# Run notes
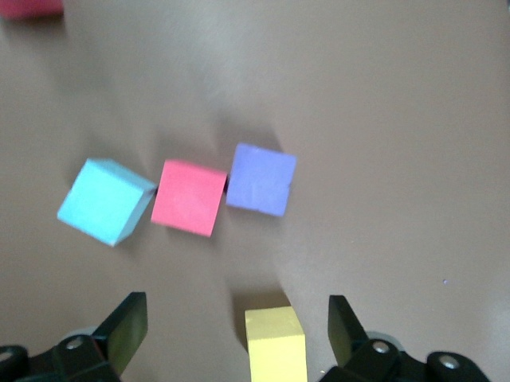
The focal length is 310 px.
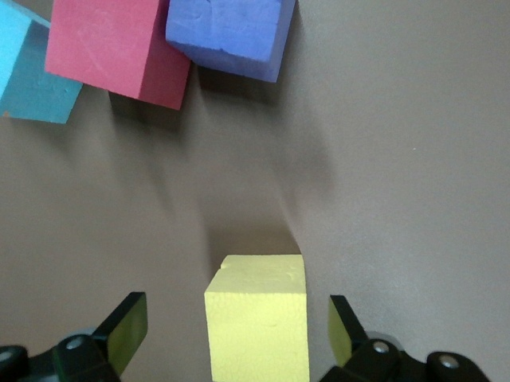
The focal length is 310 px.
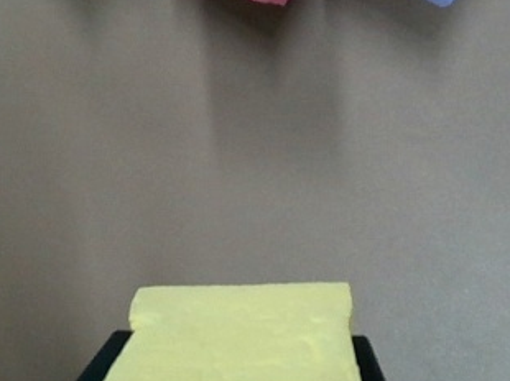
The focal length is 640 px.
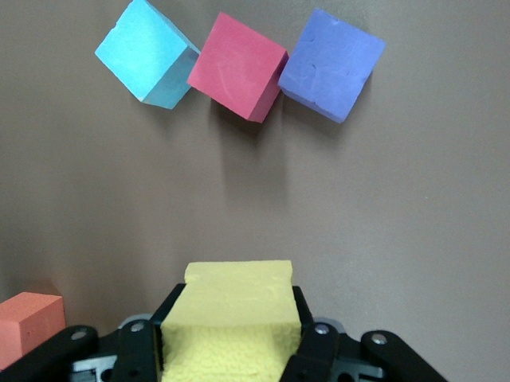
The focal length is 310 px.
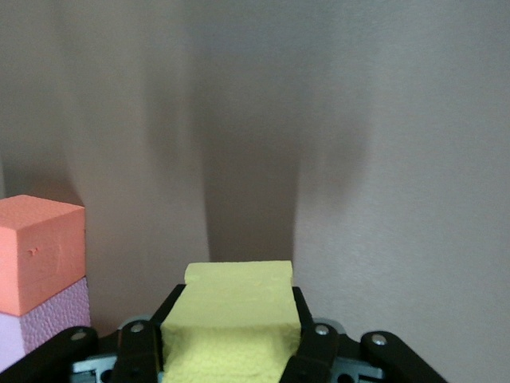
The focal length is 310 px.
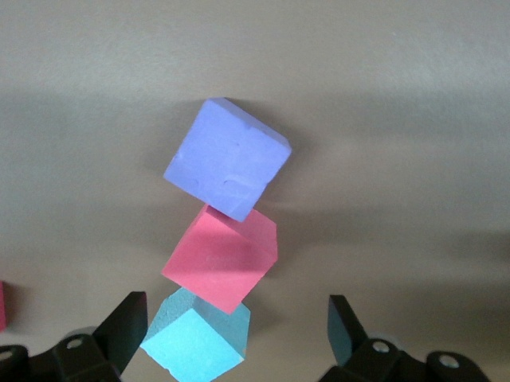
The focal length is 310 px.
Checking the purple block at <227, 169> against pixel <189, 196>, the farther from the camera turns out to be pixel <189, 196>.
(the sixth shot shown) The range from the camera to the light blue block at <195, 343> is 9.3 in.
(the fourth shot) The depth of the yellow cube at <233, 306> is 5.5 in.
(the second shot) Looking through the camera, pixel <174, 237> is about 9.6 in away.
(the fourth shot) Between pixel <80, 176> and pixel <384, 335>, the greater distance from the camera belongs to pixel <80, 176>.
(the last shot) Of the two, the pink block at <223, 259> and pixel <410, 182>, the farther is pixel <410, 182>.
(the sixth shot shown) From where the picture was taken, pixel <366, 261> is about 10.7 in away.
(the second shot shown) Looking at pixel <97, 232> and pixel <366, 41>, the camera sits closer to pixel <366, 41>.
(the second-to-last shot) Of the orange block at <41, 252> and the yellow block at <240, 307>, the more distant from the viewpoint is the orange block.
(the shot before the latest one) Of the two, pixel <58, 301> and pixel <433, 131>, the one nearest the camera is pixel <433, 131>.
